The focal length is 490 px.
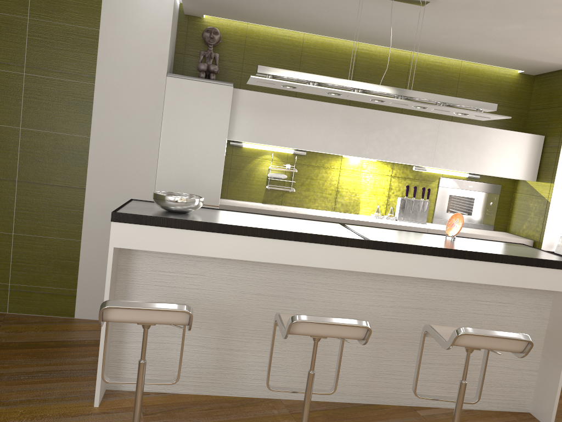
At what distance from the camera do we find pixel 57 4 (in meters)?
3.70

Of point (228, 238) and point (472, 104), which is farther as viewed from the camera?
point (472, 104)

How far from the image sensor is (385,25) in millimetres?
3800

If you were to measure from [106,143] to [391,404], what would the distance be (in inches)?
114

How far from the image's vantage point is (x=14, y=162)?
12.5 feet

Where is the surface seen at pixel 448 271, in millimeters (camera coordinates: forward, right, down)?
(2987, 1026, 369)

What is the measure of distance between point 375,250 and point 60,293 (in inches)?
104

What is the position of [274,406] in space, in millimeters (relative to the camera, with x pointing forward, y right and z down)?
(3055, -43, 1228)

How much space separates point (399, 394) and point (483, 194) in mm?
2475

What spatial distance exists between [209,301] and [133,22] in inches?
90.1

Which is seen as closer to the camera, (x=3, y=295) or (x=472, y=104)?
(x=472, y=104)

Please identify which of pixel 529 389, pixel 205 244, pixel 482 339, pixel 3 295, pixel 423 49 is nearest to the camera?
pixel 482 339

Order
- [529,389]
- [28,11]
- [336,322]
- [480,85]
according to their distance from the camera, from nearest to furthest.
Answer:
[336,322]
[529,389]
[28,11]
[480,85]

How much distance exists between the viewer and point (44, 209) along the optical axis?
3886mm

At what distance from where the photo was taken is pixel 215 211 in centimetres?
325

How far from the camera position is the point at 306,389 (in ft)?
8.22

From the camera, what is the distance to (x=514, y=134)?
4.52 meters

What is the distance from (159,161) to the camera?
397cm

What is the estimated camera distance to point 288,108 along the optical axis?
4189mm

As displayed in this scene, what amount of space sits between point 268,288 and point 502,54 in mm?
2943

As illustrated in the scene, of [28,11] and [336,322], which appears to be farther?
[28,11]

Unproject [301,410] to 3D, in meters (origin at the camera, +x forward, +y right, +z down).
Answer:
(3.06, 0.13, 1.25)

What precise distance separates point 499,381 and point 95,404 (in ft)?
8.68
